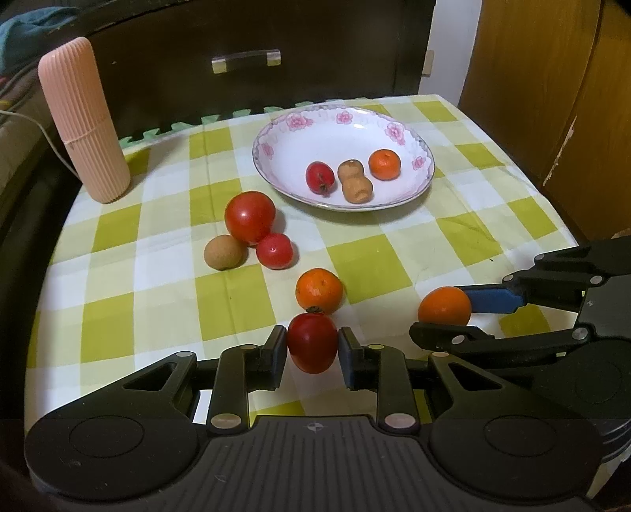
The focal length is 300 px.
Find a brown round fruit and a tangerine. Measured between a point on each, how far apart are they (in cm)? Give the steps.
Brown round fruit: at (223, 252), depth ≈ 21.7 cm
Tangerine: at (318, 290), depth ≈ 19.8 cm
Gap in the image plane ≈ 7.7 cm
Depth gap = 21.7 - 19.8 = 1.9 cm
Straight-line distance = √(gap in the image plane² + depth gap²) = √(7.7² + 1.9²) = 7.9 cm
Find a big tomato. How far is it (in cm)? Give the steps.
Pixel: (249, 217)
Opposite edges: (229, 232), (271, 199)
Apparent size = √((271 - 229)² + (232 - 199)²) = 53 px
True size ≈ 4.2 cm
Depth = focal length · true size / apparent size = 300 · 4.2 / 53 = 23.8 cm
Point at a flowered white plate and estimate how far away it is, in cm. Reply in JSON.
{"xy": [418, 144], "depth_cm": 29.1}
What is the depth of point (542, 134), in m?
0.552
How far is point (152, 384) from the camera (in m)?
0.079
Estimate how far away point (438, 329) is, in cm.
15.1
